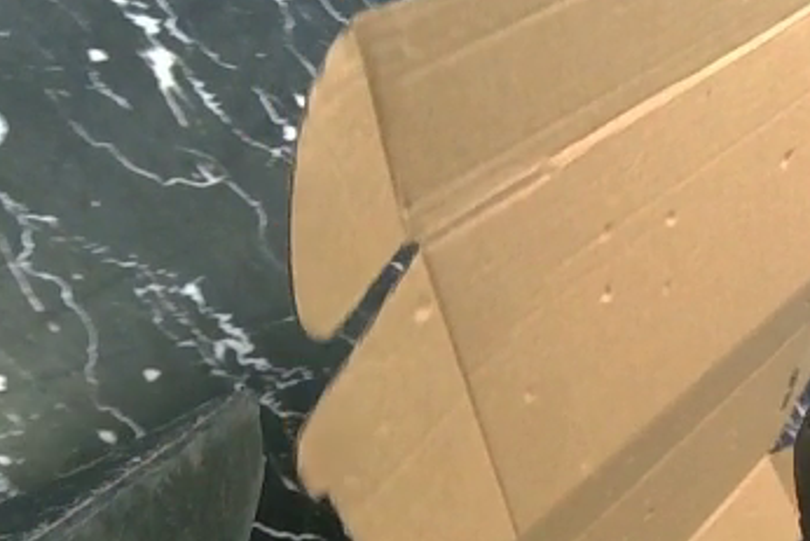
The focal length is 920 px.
Looking down the gripper's axis, how far ahead of the tips is the box located at (635, 144)? Give it in mm. Answer: 88 millimetres.
What's the lateral misalignment of the box located at (635, 144) relative to the jaws? Give it in mm. Answer: 25 millimetres right.
